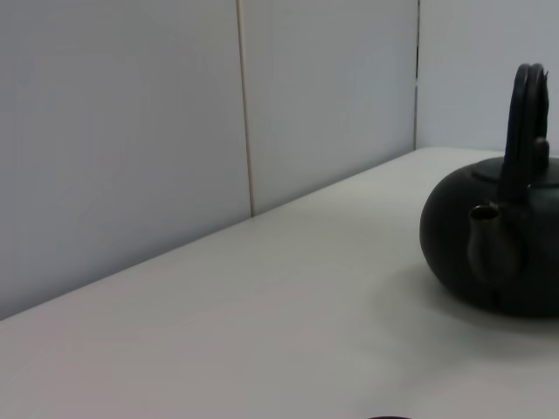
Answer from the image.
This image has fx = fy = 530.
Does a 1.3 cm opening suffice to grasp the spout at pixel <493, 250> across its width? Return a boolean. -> False
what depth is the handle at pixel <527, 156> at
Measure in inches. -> Somewhere near 11.9 in.
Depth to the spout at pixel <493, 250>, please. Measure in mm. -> 277 mm, roughly.
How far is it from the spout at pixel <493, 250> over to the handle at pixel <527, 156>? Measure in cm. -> Approximately 6.3 cm.
